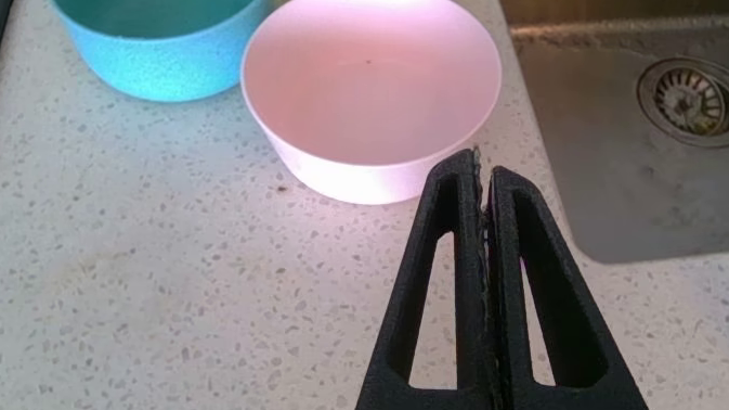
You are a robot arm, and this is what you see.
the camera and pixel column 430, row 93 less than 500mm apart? Yes
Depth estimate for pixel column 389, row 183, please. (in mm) ~314mm
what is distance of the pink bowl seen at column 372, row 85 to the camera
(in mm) ~373mm
